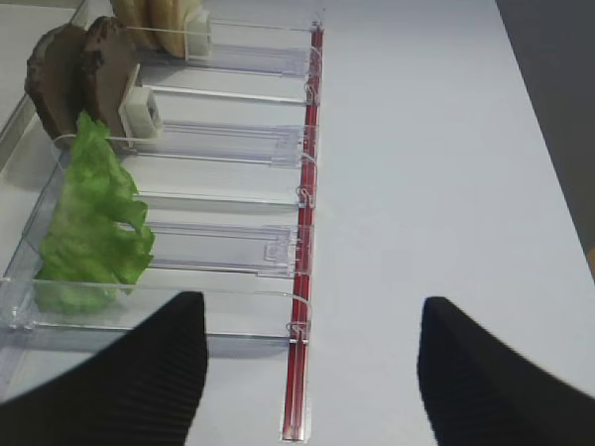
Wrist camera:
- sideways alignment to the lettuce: 0.123m to the left
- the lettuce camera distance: 0.272m
